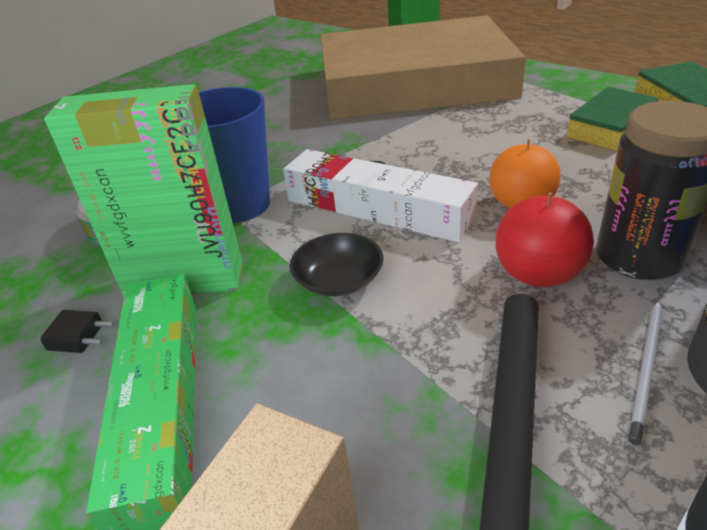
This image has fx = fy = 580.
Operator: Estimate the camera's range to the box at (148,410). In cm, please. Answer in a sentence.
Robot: The box at (148,410) has a depth from the camera of 35.4 cm.
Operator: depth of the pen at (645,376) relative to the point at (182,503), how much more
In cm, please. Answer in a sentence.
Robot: How much farther the pen at (645,376) is than the point at (182,503) from the camera: 13.2 cm.
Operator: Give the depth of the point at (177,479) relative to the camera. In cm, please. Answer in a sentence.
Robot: From the viewpoint of this photo, the point at (177,479) is 32.4 cm away.
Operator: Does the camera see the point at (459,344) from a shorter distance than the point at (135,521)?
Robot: No.
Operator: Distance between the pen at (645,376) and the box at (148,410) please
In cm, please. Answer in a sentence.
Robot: From the pen at (645,376) to the box at (148,410) it is 31.8 cm.
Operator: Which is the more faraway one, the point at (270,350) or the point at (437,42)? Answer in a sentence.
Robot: For the point at (270,350) versus the point at (437,42), the deeper object is the point at (437,42).
